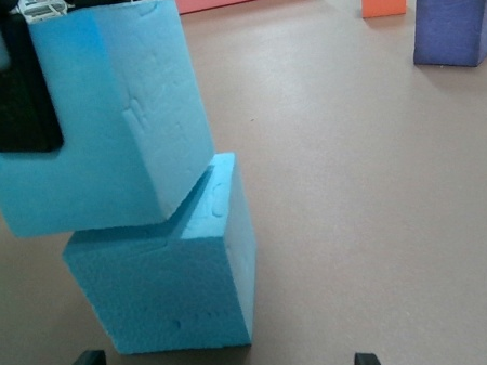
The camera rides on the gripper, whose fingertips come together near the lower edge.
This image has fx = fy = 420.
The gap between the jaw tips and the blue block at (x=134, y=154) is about 0.089 m.
